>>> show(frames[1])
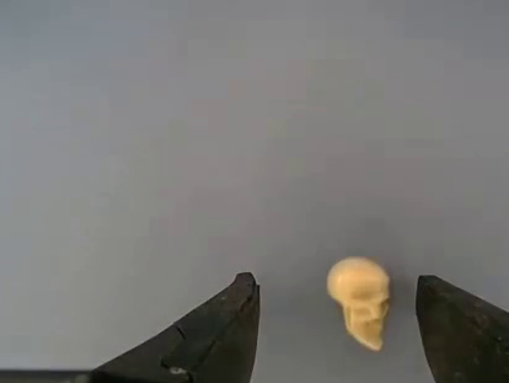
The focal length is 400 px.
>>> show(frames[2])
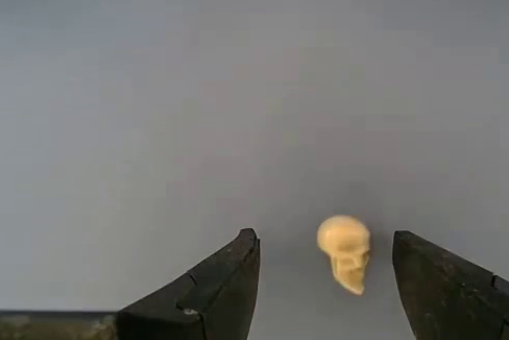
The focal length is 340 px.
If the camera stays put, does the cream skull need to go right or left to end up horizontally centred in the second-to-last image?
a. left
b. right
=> a
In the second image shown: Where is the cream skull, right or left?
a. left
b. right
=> b
